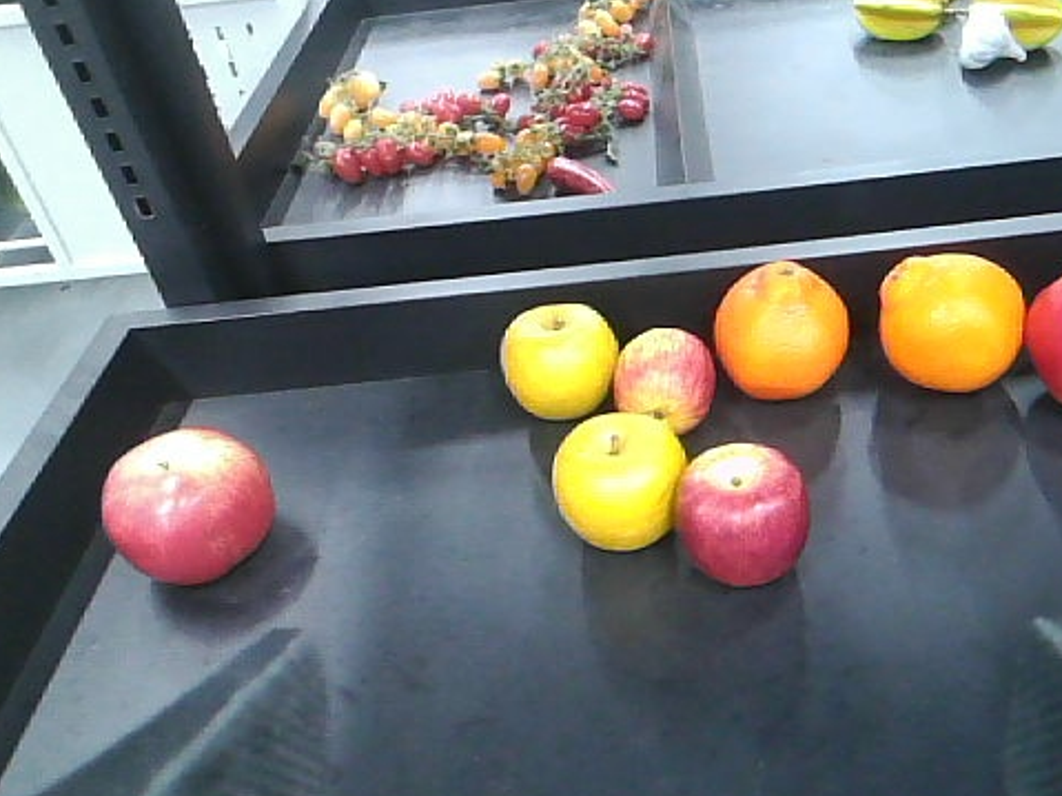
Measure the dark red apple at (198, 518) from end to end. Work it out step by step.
True span ≈ 9.2 cm
Edges: (146, 439), (232, 568)
Span in the image = √((232 - 146)² + (568 - 439)²) = 155 px
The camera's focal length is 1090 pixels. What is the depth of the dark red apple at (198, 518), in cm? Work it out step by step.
Depth = focal length × true span / span in the image = 1090 × 9.2 / 155 = 64.7 cm
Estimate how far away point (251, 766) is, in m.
0.09
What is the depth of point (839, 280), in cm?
77.7
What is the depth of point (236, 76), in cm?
137.3
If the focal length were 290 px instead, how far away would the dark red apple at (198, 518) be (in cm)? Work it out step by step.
Depth = focal length × true span / span in the image = 290 × 9.2 / 155 = 17.2 cm
